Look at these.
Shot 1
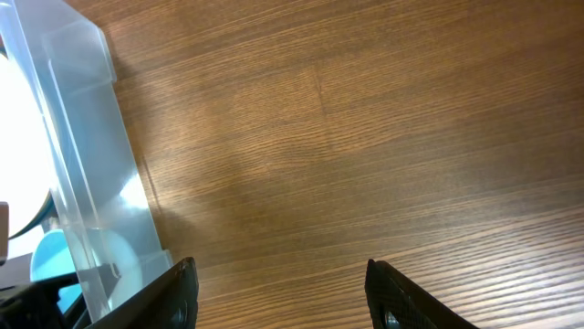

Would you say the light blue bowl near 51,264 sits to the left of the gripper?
yes

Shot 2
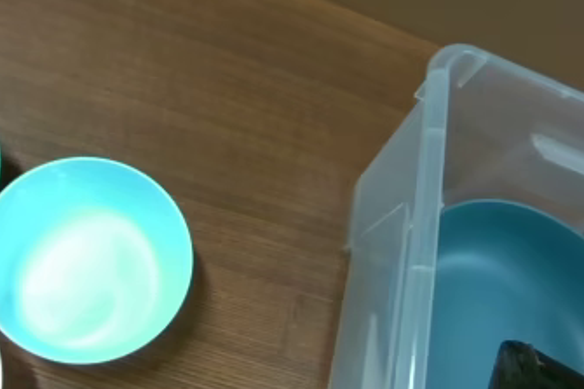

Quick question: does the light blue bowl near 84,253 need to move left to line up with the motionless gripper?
no

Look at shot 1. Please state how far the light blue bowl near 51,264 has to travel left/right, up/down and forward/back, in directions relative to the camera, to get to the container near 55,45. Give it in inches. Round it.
right by 1 inch; up by 8 inches; back by 2 inches

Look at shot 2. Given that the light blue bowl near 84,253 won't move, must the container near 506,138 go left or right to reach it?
left

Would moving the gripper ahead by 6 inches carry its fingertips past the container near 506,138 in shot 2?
no

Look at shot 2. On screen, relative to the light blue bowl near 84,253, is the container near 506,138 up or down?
up

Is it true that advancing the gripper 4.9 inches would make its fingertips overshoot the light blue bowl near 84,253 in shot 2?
no

